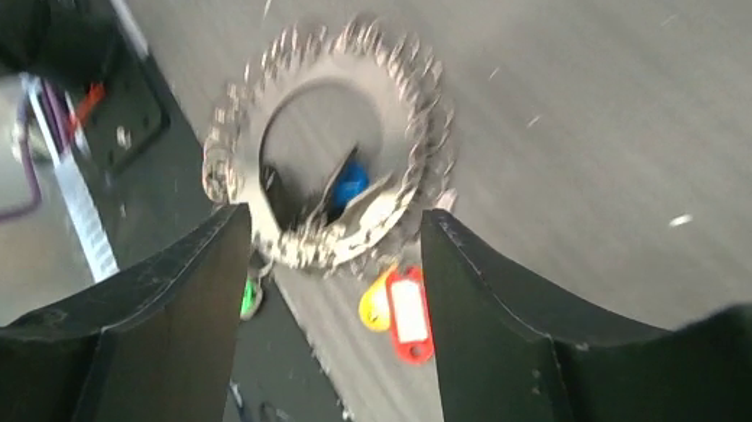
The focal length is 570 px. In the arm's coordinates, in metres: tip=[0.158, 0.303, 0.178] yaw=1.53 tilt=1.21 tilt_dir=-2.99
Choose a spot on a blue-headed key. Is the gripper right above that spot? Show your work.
Blue-headed key: pixel (347, 185)
Spot straight below the gripper: (482, 269)
Offset right in the image ≈ -0.071 m
Offset up in the image ≈ 0.049 m
Image right, in the arm's axes = (cos(yaw), sin(yaw)) = (cos(1.53), sin(1.53)) = (0.041, 0.999)
Image up, in the arm's axes = (-sin(yaw), cos(yaw)) = (-0.999, 0.041)
Move = offset right × image right + offset up × image up = -0.071 × (0.041, 0.999) + 0.049 × (-0.999, 0.041) = (-0.052, -0.069) m
Target = tip + move = (0.158, 0.303) + (-0.052, -0.069) = (0.106, 0.234) m
Length of the move = √((-0.052)² + (-0.069)²) = 0.086 m
Lined up (within 0.02 m)? 0.086 ≥ 0.02, so no
